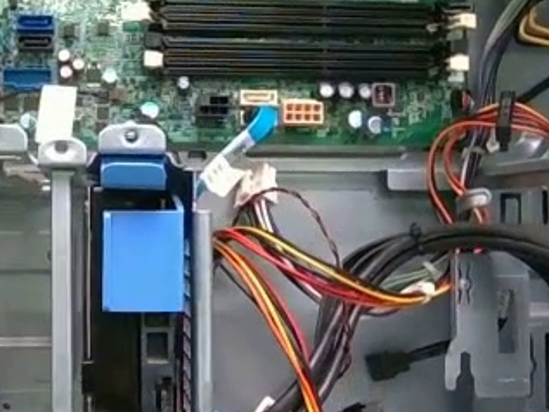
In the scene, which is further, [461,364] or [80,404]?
[461,364]

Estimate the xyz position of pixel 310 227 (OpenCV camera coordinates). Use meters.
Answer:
(0.017, 0.011, 0.347)

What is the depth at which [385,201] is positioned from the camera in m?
0.356

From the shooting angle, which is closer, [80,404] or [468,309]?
[80,404]

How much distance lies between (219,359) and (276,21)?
0.164 m

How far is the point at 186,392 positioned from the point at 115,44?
18.7 centimetres

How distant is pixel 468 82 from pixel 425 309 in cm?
11.5

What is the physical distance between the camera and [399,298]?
0.286m

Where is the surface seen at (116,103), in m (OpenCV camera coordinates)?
(-0.074, -0.048, 0.313)

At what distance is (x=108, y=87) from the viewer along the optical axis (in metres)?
0.310

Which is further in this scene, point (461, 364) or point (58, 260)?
point (461, 364)

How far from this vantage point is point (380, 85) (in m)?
0.337

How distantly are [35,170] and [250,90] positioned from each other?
133 millimetres

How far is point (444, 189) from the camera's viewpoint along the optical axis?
34.6 centimetres

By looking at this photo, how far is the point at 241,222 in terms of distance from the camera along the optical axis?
12.83 inches

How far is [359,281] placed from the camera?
280mm

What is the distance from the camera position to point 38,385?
317 millimetres
